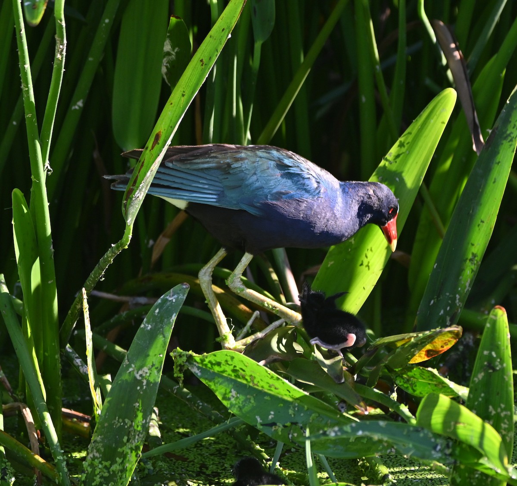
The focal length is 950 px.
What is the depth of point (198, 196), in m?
0.783
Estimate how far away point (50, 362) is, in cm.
71.5
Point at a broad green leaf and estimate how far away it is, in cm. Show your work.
Pixel: (405, 185)
Edges: (340, 304), (449, 89)
Apparent size = √((449 - 340)² + (304 - 89)²) = 241 px
Physical size ≈ 19.9 cm
Depth = focal length · physical size / apparent size = 950 · 19.9 / 241 = 78.4 cm
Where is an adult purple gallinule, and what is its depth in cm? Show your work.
Pixel: (264, 208)
Edges: (111, 185), (395, 225)
Apparent size = √((395 - 111)² + (225 - 185)²) = 287 px
Physical size ≈ 23.9 cm
Depth = focal length · physical size / apparent size = 950 · 23.9 / 287 = 79.1 cm
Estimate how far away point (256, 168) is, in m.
0.793
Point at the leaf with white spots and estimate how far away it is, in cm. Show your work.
Pixel: (133, 397)
Edges: (101, 482), (178, 285)
Apparent size = √((178 - 101)² + (482 - 285)²) = 212 px
Physical size ≈ 14.1 cm
Depth = focal length · physical size / apparent size = 950 · 14.1 / 212 = 63.2 cm
